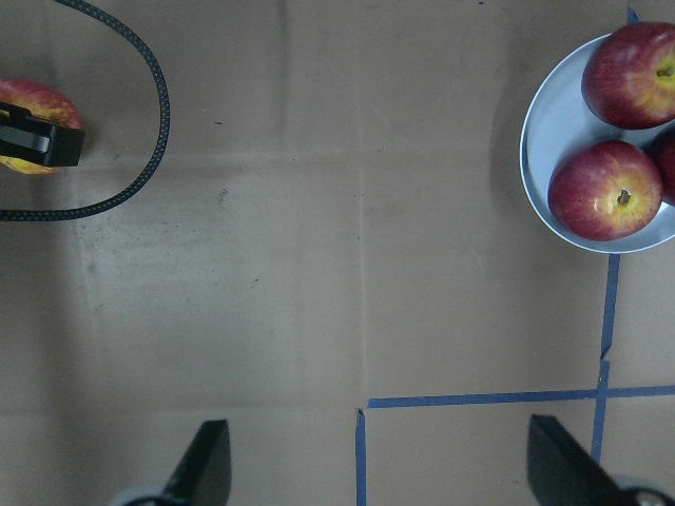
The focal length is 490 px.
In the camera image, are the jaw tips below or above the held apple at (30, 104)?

Below

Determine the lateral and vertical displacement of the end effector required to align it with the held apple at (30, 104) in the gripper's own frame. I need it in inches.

Left 9.5 in, up 5.8 in

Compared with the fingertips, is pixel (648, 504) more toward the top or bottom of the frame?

Bottom

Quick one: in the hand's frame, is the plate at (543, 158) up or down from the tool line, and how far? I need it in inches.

Up 4.4 in

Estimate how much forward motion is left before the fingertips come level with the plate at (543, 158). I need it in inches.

10.9 in

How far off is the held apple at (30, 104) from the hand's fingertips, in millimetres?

355 mm

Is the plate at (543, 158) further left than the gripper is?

No

